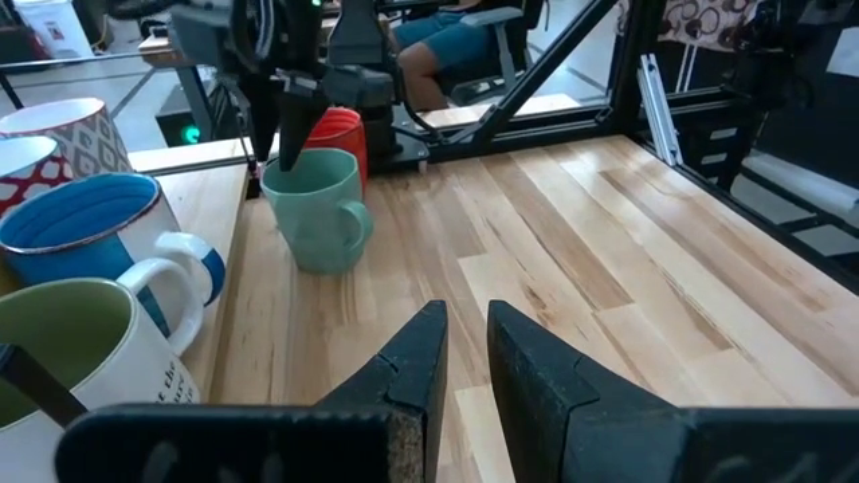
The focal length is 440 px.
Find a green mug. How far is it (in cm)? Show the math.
Position in the image: (324, 216)
Endpoints: (279, 229), (360, 196)
Span in pixels = sqrt((360 - 279)^2 + (229 - 196)^2) = 87 px
Physical span ≈ 7.9 cm
Depth = focal length * physical span / span in pixels = 440 * 7.9 / 87 = 40.0 cm
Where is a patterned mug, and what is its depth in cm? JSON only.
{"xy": [73, 121], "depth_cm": 37.2}
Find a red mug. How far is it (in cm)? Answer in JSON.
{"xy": [34, 165], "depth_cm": 30.9}
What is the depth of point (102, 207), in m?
0.29
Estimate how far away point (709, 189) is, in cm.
51.2
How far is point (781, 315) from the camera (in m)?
0.36
